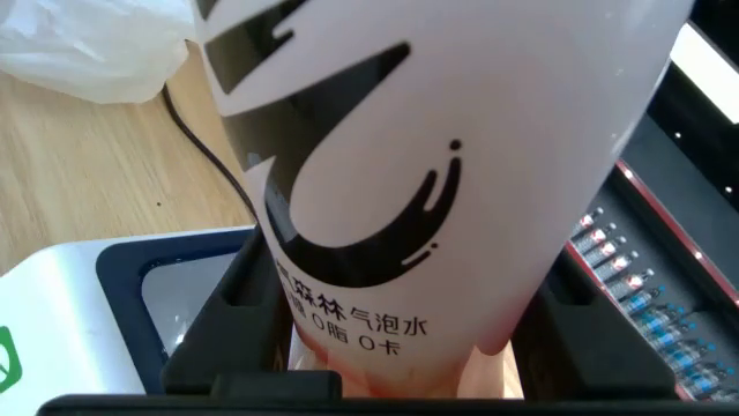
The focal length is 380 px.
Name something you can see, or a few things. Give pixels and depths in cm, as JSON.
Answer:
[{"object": "pale bottle", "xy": [438, 150], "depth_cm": 4.9}, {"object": "scanner", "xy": [69, 312], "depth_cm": 11.6}]

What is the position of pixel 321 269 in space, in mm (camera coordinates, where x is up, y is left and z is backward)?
(-11, 8, -67)

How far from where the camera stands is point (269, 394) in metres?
0.061

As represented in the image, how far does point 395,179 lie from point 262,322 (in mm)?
44

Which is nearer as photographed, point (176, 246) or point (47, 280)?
point (47, 280)

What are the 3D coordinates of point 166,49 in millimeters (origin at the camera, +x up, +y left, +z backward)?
(106, 132, -246)

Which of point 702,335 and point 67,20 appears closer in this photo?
point 67,20

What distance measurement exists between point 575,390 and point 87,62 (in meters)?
0.277

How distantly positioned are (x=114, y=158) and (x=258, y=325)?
228mm

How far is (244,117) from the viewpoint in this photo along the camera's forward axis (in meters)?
0.055

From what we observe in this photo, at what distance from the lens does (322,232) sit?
0.203 ft

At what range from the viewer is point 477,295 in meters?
0.067

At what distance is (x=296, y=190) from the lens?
0.059m

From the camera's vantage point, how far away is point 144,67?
0.248 meters

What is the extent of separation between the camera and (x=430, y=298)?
6.6 cm

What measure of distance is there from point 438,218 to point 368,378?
0.155 feet

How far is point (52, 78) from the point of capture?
0.218 metres

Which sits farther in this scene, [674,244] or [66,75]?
[674,244]
